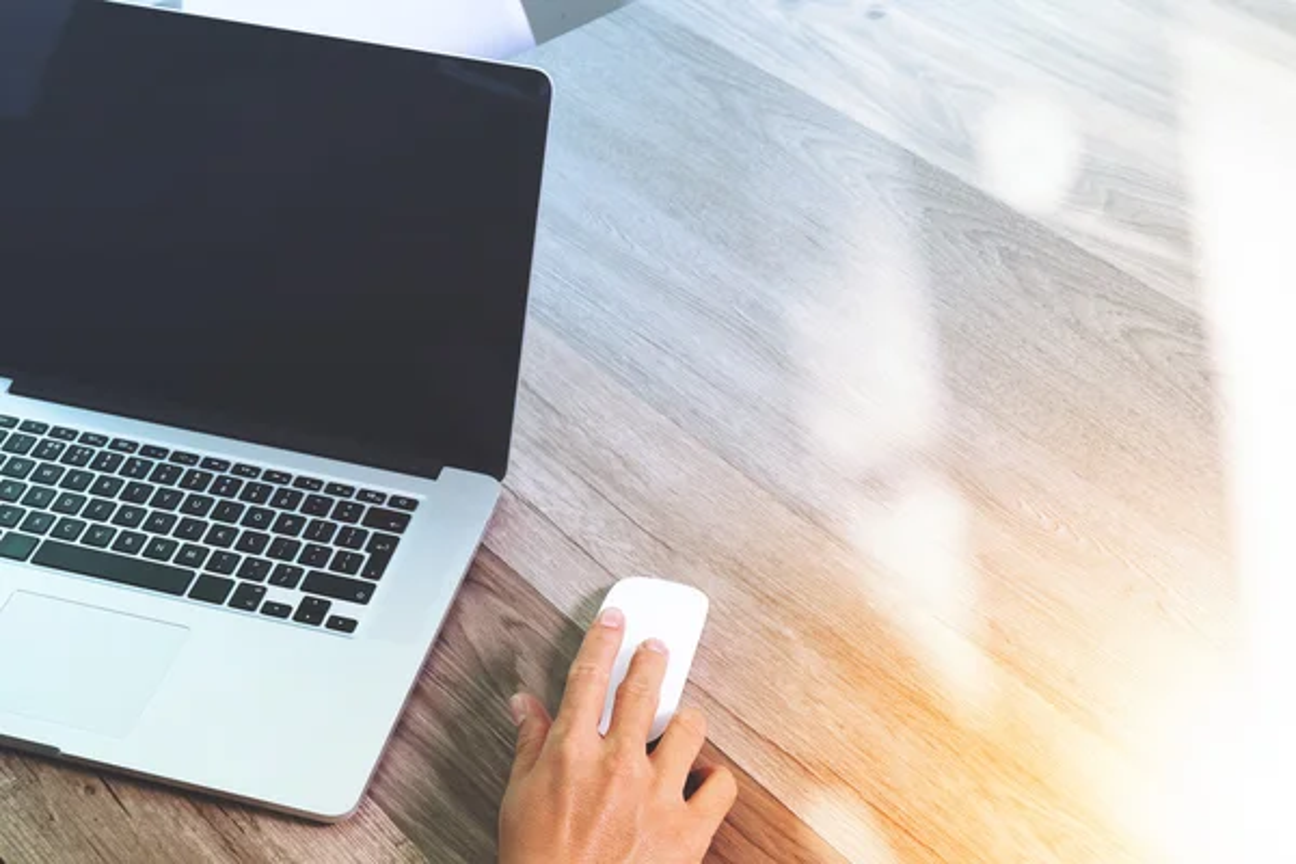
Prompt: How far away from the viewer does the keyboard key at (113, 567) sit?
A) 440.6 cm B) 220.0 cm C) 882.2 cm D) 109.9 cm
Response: D) 109.9 cm

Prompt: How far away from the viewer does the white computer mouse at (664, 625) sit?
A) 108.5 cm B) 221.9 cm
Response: A) 108.5 cm

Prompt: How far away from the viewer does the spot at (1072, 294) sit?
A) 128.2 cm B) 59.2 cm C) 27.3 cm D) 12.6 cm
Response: A) 128.2 cm

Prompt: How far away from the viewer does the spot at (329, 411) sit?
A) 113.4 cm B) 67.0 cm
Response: A) 113.4 cm

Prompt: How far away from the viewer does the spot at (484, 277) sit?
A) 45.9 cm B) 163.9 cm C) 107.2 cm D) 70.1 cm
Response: C) 107.2 cm

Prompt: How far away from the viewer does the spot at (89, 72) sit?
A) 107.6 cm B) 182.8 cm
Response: A) 107.6 cm

